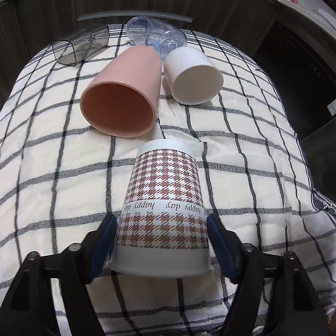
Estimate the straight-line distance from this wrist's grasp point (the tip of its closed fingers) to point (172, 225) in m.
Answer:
0.048

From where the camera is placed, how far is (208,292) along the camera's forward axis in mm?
126

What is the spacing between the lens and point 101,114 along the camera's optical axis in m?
0.151

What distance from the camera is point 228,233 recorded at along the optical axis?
8.2 cm

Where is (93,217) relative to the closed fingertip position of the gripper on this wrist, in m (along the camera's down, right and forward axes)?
(0.006, -0.065, 0.004)

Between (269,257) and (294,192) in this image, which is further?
(294,192)

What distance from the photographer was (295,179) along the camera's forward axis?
0.669ft

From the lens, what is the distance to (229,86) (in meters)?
0.246

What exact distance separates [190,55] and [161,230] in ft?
0.628

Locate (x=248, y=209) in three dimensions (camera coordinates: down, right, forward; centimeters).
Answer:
(4.9, 9.6, 16.8)

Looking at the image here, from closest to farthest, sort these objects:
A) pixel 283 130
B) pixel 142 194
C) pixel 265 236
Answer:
pixel 142 194 → pixel 265 236 → pixel 283 130

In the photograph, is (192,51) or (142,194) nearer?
(142,194)

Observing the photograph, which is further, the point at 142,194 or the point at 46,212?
the point at 46,212

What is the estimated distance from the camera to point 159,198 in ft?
0.301

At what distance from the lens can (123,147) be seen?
16.5 cm

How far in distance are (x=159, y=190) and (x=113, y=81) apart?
90 mm

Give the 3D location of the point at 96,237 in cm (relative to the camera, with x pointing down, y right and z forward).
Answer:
(3.8, -3.9, 7.5)

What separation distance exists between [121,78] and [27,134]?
0.154 meters

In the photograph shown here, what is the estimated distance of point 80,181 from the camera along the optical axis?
142 mm

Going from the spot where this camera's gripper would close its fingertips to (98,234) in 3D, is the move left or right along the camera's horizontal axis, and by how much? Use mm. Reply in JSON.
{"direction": "left", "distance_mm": 33}

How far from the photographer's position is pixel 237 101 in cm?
23.4

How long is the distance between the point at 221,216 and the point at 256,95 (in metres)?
0.252

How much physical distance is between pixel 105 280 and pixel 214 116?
0.239 meters

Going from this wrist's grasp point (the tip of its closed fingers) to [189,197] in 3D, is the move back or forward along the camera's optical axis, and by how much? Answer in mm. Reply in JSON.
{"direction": "back", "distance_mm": 31}

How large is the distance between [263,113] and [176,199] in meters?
0.252

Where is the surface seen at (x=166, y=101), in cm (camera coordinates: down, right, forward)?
(-9.0, -0.2, 20.1)

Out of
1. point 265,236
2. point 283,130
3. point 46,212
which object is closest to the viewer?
point 46,212
